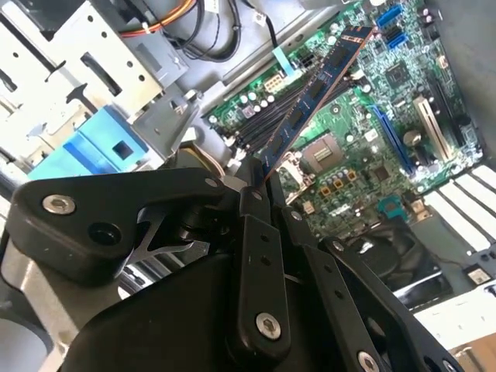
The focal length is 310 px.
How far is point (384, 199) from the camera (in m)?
0.399
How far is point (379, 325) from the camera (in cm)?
9.1
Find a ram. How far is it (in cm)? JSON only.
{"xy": [314, 97], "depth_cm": 14.1}
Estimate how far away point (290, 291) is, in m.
0.085
